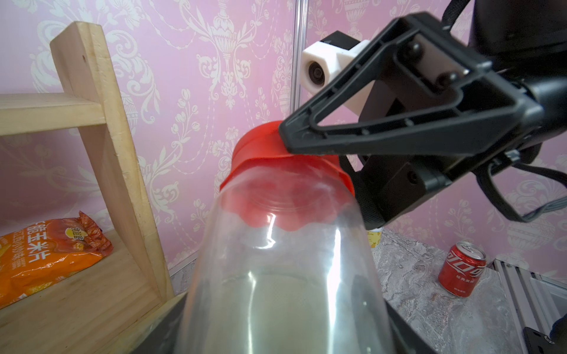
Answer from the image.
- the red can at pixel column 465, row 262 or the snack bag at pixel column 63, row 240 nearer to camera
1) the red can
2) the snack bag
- 2
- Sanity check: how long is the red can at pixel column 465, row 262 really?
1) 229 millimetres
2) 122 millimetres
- 2
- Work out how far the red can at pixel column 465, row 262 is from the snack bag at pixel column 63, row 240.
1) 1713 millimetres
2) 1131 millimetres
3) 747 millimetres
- 3
